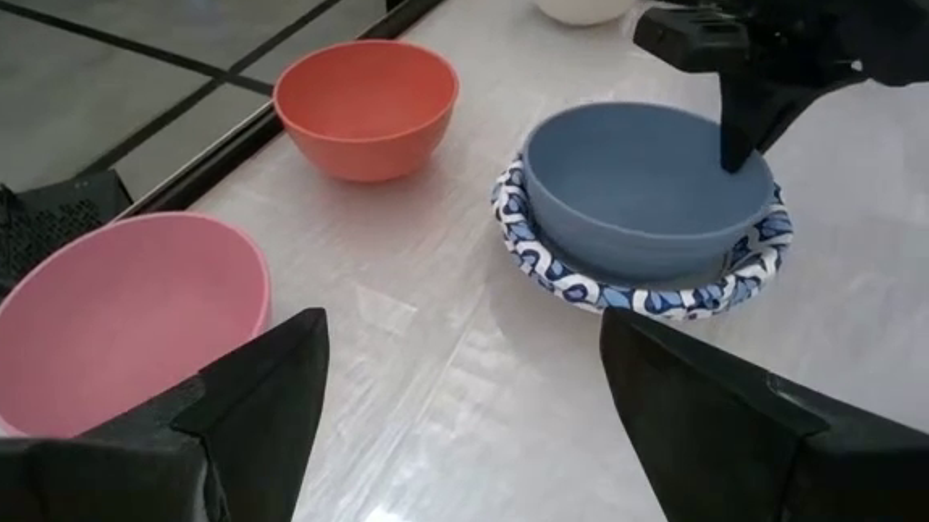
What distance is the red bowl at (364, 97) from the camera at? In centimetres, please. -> 49.0 centimetres
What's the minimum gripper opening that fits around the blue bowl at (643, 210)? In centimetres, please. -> 14.7 centimetres
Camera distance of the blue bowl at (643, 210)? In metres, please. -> 0.381 metres
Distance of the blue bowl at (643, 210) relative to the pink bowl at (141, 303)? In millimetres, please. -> 352 millimetres
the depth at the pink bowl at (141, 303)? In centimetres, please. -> 33.7 centimetres
